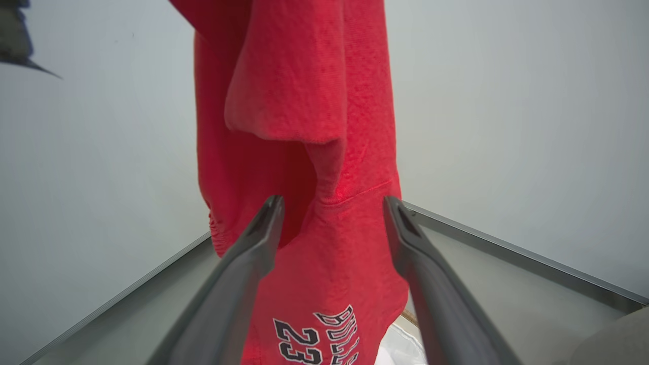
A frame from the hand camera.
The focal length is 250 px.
distance camera to the surface at column 484, row 242: 621 millimeters
depth of the surface at column 473, row 260: 650 millimeters
range the surface at column 125, row 45 to the surface at column 185, row 218: 357 millimeters
viewer distance to the surface at column 105, row 227: 442 millimeters
deeper object, the surface at column 125, row 45 vs the surface at column 139, row 207: the surface at column 139, row 207
more distant of the surface at column 588, row 168 / the surface at column 185, row 218: the surface at column 185, row 218
real distance the surface at column 473, row 260 to the surface at column 139, row 207: 792 millimeters
